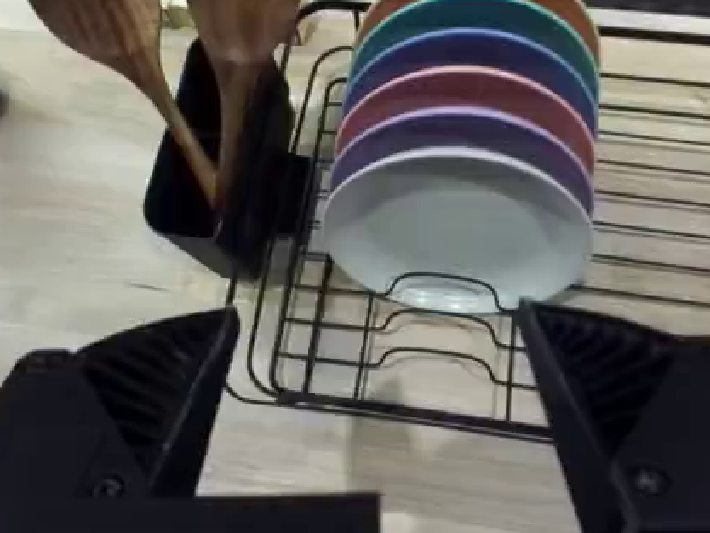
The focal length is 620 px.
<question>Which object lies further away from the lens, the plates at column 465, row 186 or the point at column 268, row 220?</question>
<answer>The point at column 268, row 220</answer>
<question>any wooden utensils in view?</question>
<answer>Yes, at the upper left.</answer>
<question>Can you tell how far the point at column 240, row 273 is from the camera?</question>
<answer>Approx. 455 mm</answer>
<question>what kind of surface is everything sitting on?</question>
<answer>A light, wood-look surface.</answer>
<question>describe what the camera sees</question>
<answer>A black wire dish rack holds a row of different-coloured plates, with wooden utensils in a black holder on its left and black gripper fingers in the foreground.</answer>
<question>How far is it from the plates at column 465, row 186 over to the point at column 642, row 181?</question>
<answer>Approx. 212 mm</answer>
